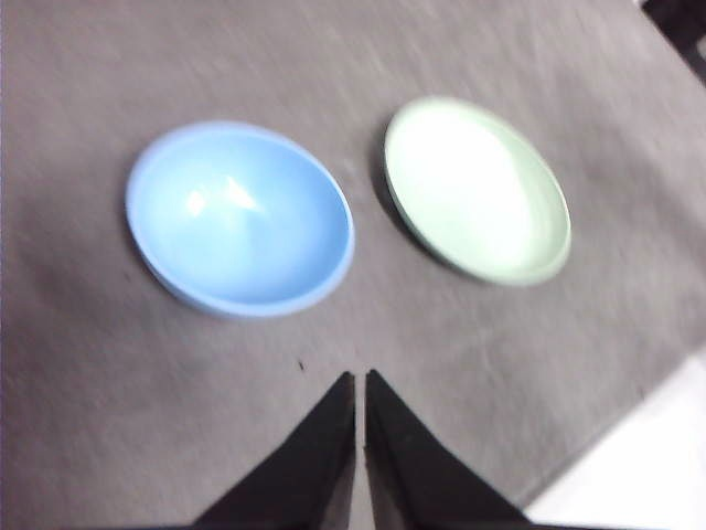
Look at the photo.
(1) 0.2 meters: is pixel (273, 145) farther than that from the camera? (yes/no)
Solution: Yes.
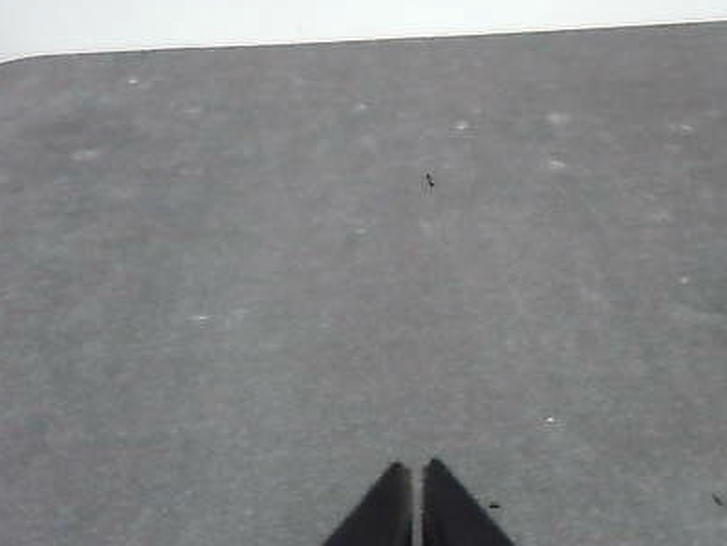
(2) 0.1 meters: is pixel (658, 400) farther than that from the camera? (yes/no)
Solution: Yes.
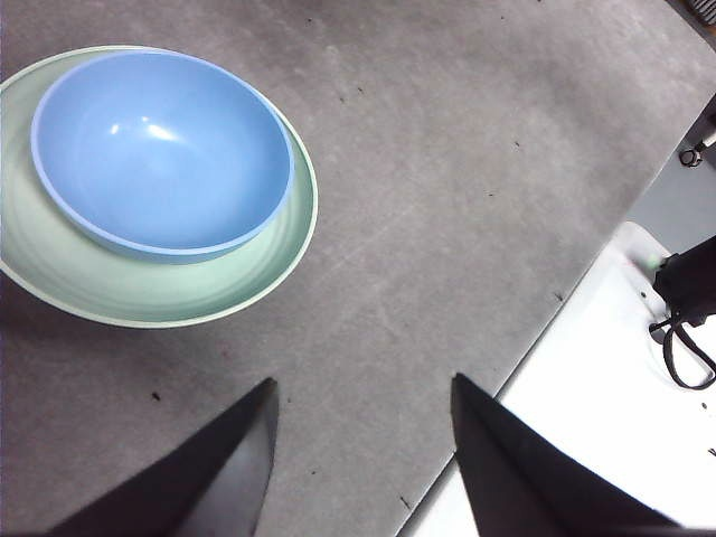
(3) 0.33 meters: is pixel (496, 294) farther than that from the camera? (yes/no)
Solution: Yes.
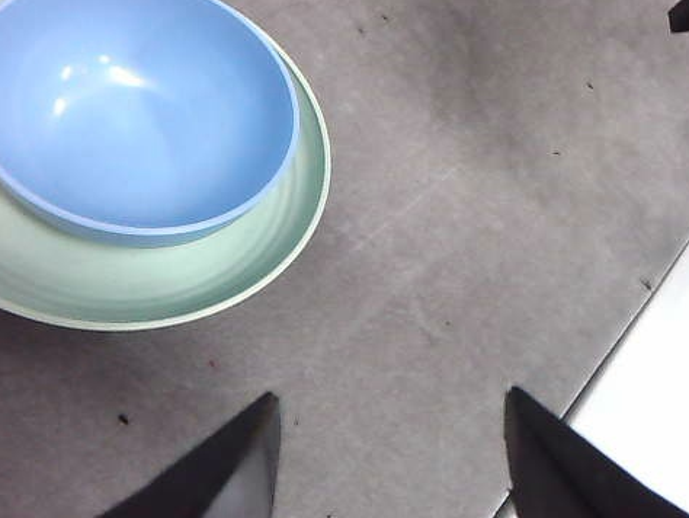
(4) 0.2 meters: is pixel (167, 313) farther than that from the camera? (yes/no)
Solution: Yes.
